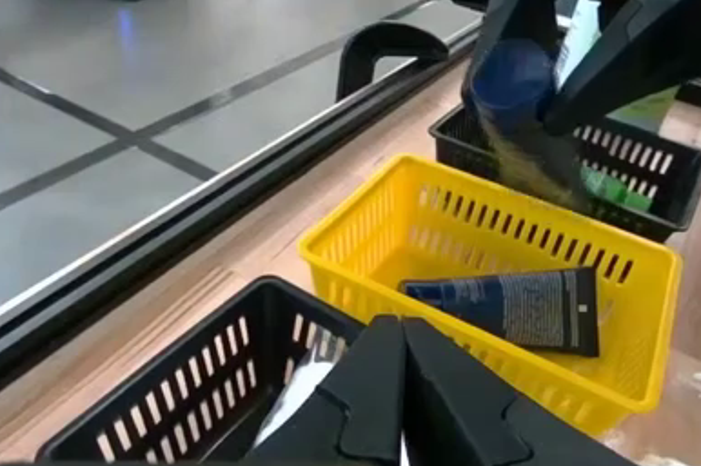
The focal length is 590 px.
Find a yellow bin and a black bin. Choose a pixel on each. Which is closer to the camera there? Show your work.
Yellow bin: pixel (431, 222), depth ≈ 33.8 cm
Black bin: pixel (660, 165), depth ≈ 39.3 cm
Depths: 33.8 < 39.3
Answer: yellow bin
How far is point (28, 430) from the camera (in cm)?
24.0
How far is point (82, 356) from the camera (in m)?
0.272
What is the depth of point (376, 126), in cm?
48.0
